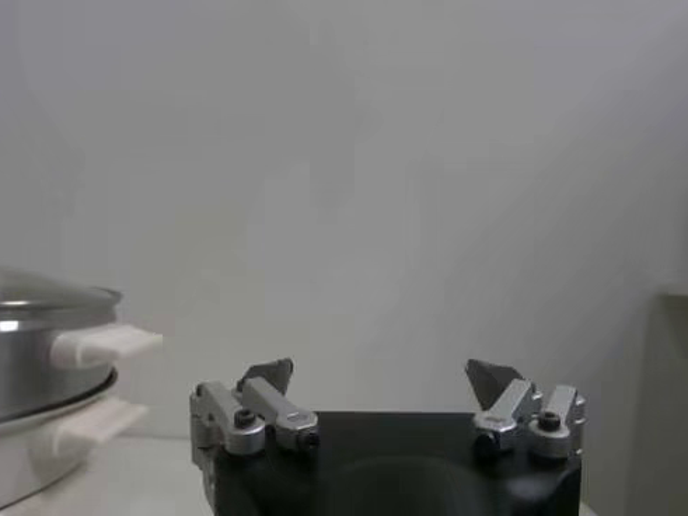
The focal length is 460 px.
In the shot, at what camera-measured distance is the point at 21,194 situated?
664 mm

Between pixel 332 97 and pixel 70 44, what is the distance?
1.255ft

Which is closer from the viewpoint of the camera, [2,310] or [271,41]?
[2,310]

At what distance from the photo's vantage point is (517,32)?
2.304 ft

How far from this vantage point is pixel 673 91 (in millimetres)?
717

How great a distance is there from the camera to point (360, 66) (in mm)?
689

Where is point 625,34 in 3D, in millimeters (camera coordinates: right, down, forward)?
(450, -357, 713)

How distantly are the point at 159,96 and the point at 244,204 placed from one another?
0.20 metres

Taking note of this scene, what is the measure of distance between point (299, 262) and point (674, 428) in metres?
0.66

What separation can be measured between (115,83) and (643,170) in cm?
81.9

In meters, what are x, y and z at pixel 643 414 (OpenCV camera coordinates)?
(0.481, 0.251, 0.713)

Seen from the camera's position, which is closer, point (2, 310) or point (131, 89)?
point (2, 310)

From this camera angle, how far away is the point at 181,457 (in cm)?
59.8

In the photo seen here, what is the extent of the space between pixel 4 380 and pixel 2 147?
0.53 m

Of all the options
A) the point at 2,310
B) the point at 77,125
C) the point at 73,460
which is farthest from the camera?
the point at 77,125

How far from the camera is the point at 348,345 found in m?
0.69

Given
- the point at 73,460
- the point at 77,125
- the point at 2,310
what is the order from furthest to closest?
1. the point at 77,125
2. the point at 73,460
3. the point at 2,310

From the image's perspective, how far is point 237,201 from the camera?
2.227ft

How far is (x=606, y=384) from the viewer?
0.71m

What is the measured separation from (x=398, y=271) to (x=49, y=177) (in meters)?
0.52

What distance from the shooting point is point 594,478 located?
705 millimetres

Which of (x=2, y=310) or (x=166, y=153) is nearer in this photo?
(x=2, y=310)

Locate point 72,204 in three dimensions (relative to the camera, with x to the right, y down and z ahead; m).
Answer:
(-0.389, -0.077, 0.667)
